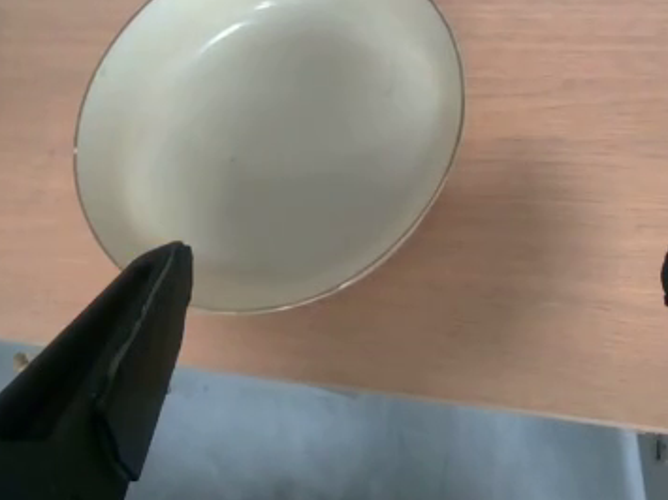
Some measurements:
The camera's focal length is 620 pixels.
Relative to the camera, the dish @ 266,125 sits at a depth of 25.1 cm.
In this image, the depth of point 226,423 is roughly 101.6 cm.
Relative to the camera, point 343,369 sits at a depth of 21.2 cm.
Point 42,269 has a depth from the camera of 25.2 cm.
